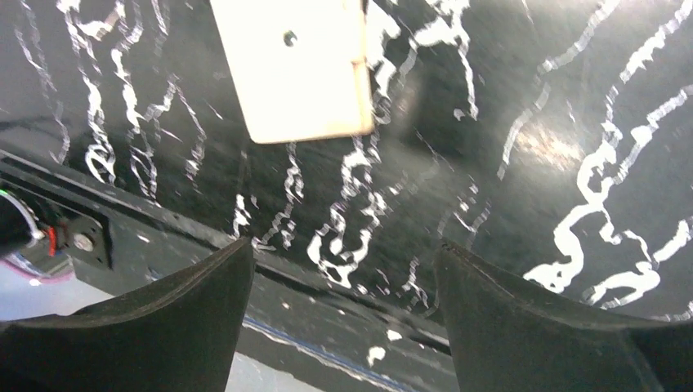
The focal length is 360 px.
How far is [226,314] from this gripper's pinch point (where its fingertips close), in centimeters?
5.4

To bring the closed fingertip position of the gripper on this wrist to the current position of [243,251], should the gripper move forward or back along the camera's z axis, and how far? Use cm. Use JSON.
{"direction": "back", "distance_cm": 1.8}

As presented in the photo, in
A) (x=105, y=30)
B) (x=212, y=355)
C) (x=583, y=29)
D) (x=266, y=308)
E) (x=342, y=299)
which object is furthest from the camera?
(x=266, y=308)

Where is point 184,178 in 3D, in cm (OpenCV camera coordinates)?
(-12.7, -1.7, 27.5)

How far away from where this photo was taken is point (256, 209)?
26.9 centimetres

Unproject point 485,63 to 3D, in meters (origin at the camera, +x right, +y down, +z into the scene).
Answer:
(0.070, -0.069, 0.178)

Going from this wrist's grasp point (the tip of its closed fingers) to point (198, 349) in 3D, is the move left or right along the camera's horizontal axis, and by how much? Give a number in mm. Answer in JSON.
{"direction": "left", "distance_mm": 38}

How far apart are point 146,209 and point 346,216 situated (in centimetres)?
19.0

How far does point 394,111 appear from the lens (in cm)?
20.3

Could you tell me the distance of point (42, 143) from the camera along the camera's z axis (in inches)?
11.98

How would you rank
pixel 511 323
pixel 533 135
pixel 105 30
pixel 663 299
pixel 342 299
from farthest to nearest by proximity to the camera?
pixel 342 299
pixel 105 30
pixel 663 299
pixel 533 135
pixel 511 323

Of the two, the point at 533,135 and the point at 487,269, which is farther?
the point at 533,135

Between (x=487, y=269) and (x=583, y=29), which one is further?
(x=583, y=29)

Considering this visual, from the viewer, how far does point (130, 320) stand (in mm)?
66

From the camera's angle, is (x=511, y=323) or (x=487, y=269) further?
(x=487, y=269)

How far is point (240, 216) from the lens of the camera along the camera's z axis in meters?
0.278

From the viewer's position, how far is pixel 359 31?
0.573 ft

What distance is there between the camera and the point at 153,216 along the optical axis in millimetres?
317

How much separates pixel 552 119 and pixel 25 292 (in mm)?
609

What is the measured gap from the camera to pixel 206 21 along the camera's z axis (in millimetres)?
209

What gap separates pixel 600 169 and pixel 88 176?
0.384 meters

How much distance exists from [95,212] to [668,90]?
430 millimetres

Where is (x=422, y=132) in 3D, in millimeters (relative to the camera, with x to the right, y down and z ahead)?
(43, -39, 204)

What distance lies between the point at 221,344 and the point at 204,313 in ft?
0.064

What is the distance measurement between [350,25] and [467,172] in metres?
0.104

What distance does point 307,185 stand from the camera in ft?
0.804

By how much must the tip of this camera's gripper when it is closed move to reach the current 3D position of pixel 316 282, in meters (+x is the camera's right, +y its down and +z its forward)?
(-0.023, 0.049, 0.141)
